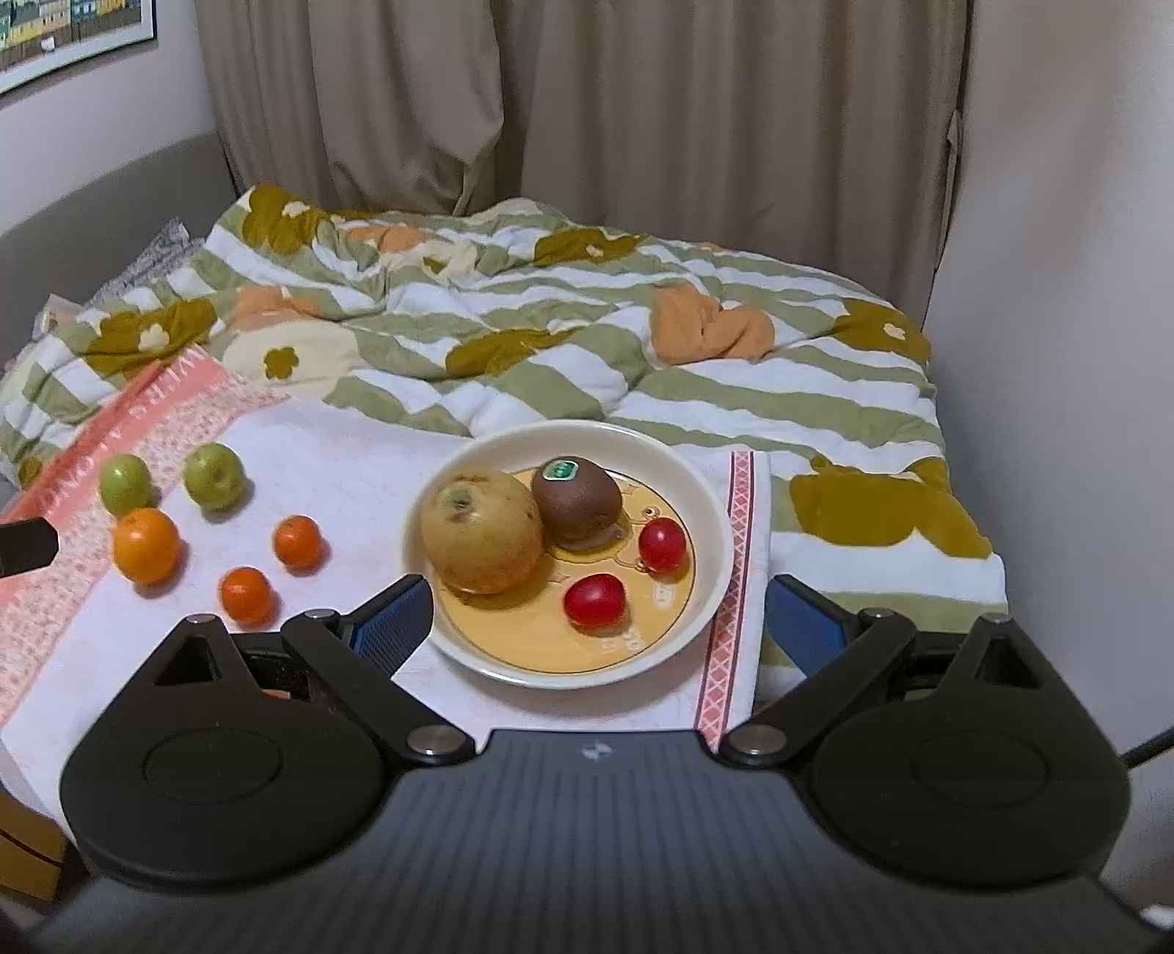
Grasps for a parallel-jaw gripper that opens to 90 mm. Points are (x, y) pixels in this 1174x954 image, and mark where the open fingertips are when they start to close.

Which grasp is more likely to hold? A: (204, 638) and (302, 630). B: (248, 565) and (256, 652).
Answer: B

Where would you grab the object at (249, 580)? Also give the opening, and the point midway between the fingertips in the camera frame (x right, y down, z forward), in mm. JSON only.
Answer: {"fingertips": [[222, 632], [285, 578]], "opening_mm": 58, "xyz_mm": [-218, 99, 292]}

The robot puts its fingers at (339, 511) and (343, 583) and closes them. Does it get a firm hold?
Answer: No

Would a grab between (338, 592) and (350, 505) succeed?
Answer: No

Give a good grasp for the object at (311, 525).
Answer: [[269, 572], [337, 531]]

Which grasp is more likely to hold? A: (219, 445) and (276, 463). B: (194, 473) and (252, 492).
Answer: B

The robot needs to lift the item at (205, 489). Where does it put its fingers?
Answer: [[183, 511], [255, 462]]

